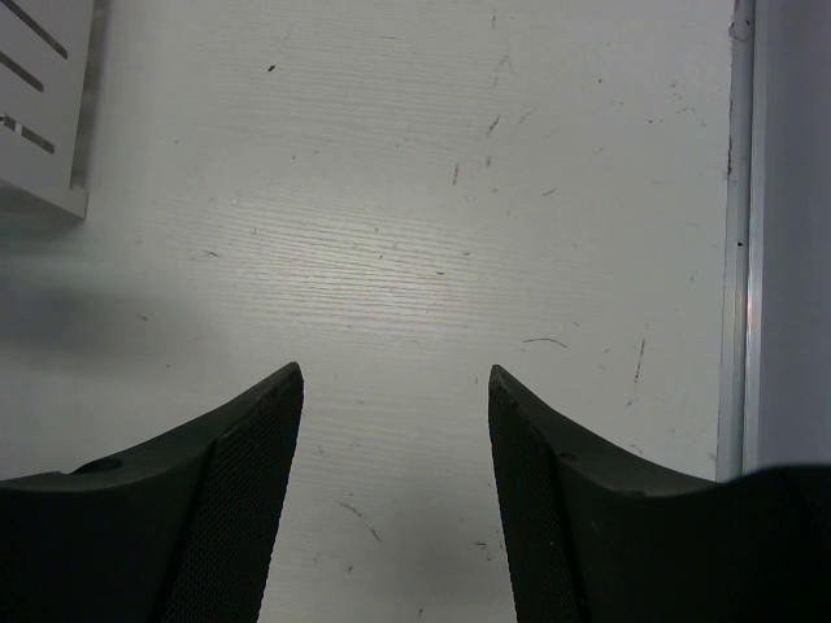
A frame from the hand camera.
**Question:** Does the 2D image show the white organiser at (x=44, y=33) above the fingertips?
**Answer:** yes

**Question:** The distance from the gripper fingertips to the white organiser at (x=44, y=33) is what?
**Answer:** 31.9cm

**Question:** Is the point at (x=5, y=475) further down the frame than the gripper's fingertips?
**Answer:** yes

